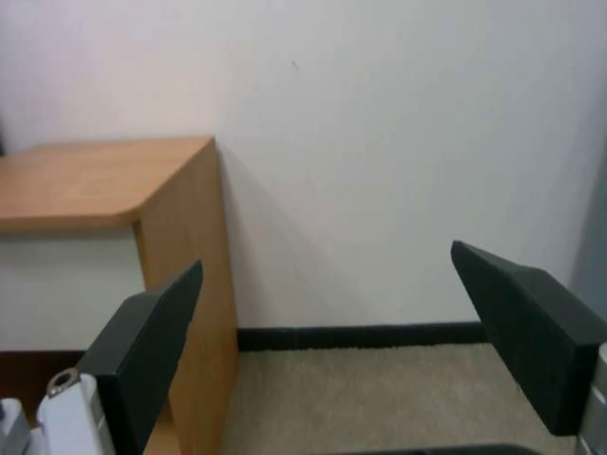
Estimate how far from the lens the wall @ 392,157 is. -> roughly 67.3 cm
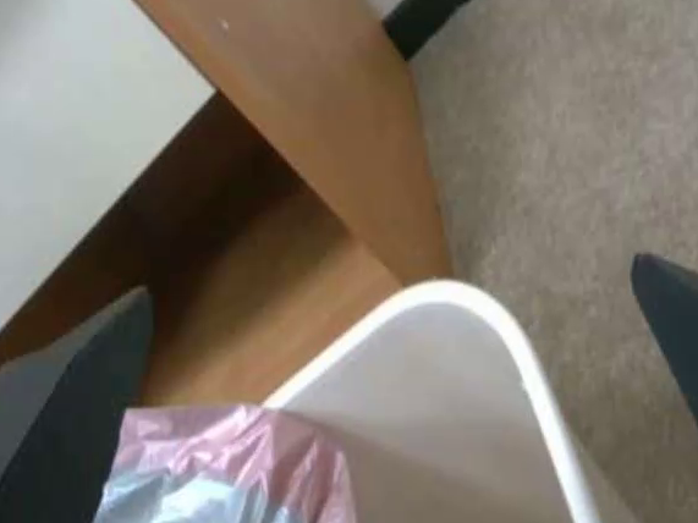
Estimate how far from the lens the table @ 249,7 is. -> roughly 42.3 cm
